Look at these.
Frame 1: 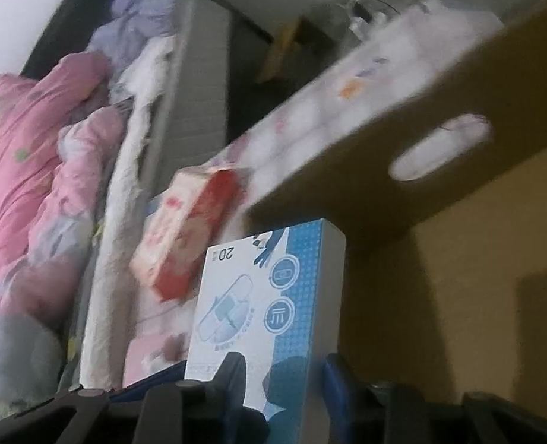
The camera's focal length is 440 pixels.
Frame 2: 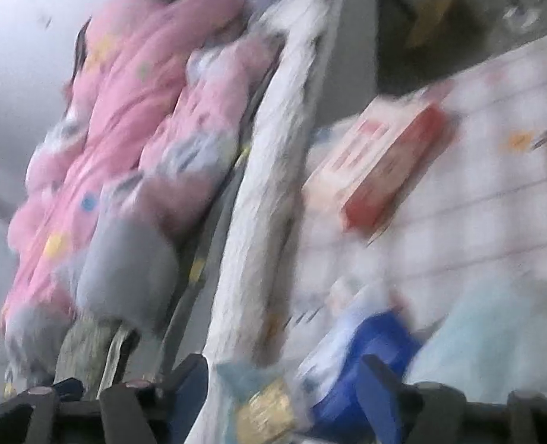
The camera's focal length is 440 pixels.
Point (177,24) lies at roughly 1.423 meters from the camera.
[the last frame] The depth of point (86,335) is 0.811 meters.
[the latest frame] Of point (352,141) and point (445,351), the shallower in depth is point (445,351).
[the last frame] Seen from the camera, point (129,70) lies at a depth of 1.423 meters.
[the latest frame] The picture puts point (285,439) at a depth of 0.329 meters.
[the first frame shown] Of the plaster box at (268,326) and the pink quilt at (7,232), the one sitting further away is the pink quilt.
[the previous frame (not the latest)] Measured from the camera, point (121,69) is 1.570 meters away.
